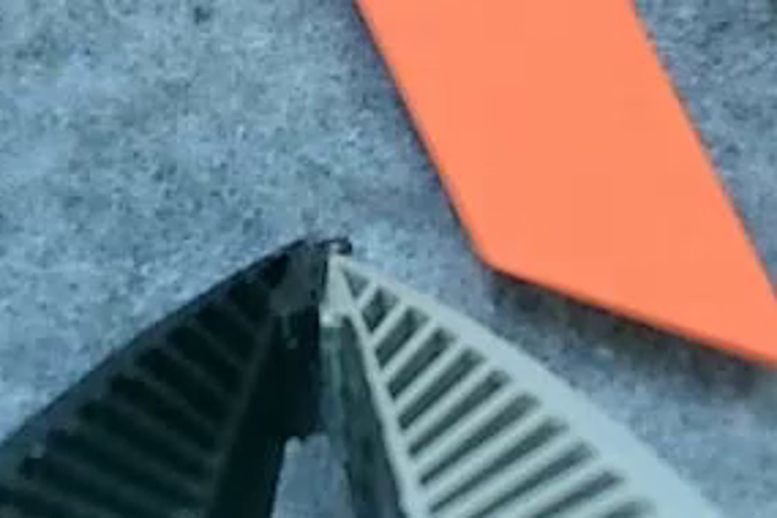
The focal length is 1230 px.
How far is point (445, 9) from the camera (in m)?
0.123
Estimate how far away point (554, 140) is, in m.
0.122
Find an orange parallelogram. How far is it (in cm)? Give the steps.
Location: (549, 99)
Endpoints: (431, 163), (655, 51)
Apparent size = √((655 - 431)² + (163 - 51)²) = 250 px
True size ≈ 2.5 cm
Distance = focal length × true size / apparent size = 1230 × 2.5 / 250 = 12.3 cm
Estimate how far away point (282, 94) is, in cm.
13.3
